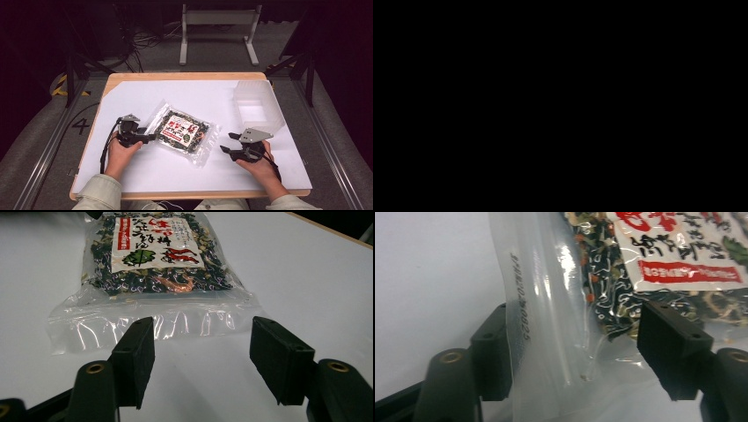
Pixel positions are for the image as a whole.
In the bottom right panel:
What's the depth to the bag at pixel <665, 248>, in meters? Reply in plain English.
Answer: The bag at pixel <665, 248> sits 0.130m from the camera.
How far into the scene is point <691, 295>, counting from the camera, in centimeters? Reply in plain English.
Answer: Along the camera's viewing axis, point <691, 295> is 12.3cm out.
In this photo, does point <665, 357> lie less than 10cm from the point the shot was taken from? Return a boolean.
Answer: True
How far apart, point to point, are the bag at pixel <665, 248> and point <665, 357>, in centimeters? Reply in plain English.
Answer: A string stretched from the bag at pixel <665, 248> to point <665, 357> would measure 8.1cm.
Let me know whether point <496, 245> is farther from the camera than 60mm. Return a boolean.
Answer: True
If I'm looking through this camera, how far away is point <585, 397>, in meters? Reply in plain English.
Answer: Point <585, 397> lies at roughly 0.100m from the camera.
